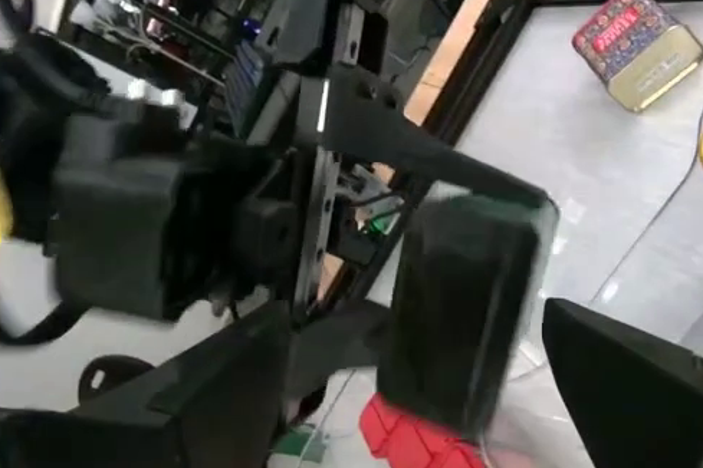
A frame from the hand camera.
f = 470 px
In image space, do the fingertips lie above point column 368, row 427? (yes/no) yes
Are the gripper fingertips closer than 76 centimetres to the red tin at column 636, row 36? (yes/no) yes
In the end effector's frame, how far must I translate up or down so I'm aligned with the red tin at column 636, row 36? 7.7 centimetres up
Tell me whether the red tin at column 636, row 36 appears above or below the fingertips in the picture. above
